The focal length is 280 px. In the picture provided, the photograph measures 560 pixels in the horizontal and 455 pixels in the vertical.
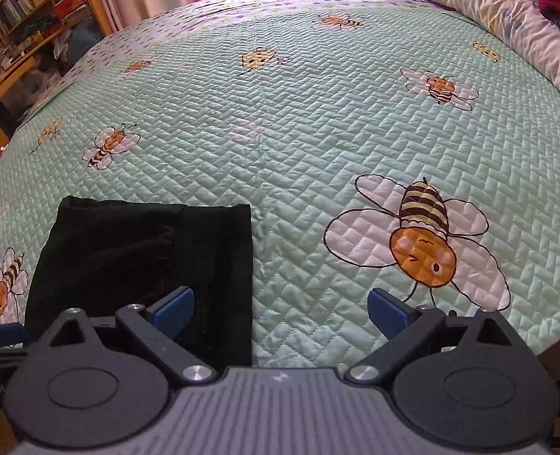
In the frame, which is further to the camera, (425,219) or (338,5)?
(338,5)

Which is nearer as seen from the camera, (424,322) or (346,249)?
(424,322)

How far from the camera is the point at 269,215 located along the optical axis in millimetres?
293

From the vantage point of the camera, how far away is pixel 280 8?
2.611 feet

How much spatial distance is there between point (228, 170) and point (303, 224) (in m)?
0.123

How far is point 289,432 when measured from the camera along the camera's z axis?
41 millimetres

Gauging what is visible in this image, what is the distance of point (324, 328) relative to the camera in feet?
0.738

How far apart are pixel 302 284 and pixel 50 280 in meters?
0.284

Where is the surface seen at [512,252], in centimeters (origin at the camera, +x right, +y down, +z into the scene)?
(24.5, 2.8, 22.6)

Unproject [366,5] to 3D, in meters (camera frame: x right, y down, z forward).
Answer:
(0.302, -0.778, 0.743)

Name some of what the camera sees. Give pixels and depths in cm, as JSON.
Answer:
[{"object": "garment", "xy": [144, 256], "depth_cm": 23.3}, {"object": "bee-print quilt", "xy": [304, 134], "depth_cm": 35.8}]

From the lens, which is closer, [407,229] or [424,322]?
[424,322]

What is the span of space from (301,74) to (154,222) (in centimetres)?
36.8

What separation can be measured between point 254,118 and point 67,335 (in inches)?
15.00

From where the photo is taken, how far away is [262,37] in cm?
60.1

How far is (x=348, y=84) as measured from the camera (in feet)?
1.375

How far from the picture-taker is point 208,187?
1.081 ft

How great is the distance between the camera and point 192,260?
9.27 inches
